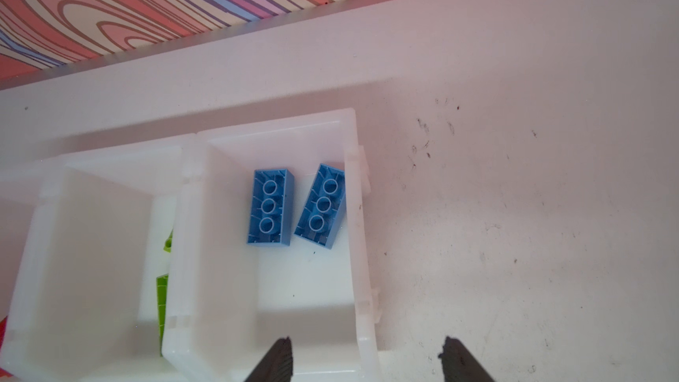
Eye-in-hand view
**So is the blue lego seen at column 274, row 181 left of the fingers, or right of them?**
left

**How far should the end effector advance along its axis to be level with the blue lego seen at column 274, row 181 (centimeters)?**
approx. 15.9 cm

